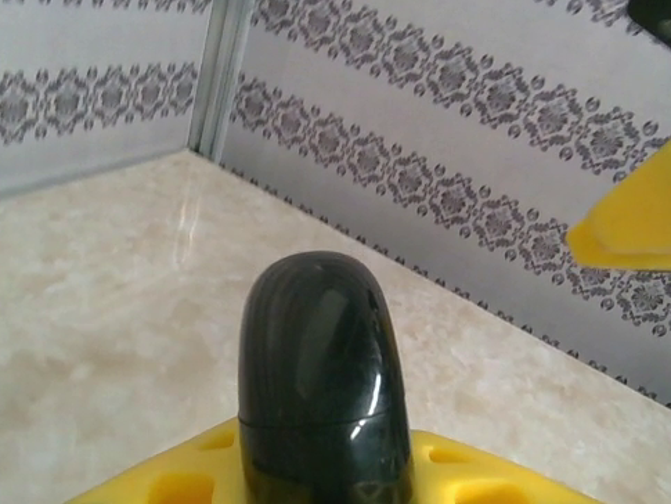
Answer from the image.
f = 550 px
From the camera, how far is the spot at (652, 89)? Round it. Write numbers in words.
Twenty-one inches
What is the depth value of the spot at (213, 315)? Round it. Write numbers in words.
Eighteen inches
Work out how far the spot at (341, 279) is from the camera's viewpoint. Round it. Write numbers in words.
Three inches
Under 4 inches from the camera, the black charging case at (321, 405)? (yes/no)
Yes
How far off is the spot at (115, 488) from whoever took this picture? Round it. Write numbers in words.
Three inches
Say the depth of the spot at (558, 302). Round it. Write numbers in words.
Twenty-five inches
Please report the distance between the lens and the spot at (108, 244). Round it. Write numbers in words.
Twenty inches
